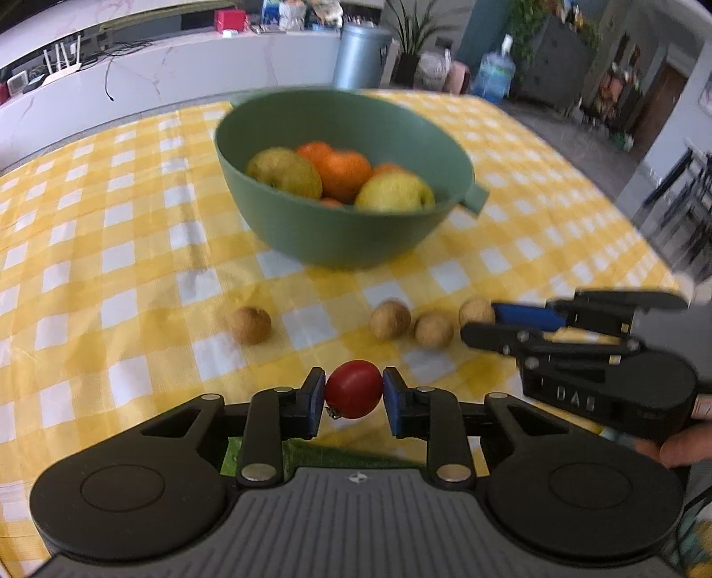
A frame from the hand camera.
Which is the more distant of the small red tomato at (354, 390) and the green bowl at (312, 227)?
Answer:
the green bowl
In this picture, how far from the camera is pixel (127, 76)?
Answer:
0.935 m
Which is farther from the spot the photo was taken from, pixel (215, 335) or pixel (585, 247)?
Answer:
pixel (585, 247)
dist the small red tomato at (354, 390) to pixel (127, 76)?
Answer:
1.623 m
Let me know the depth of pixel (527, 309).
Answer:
0.198 m
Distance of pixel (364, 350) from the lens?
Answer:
0.213 m
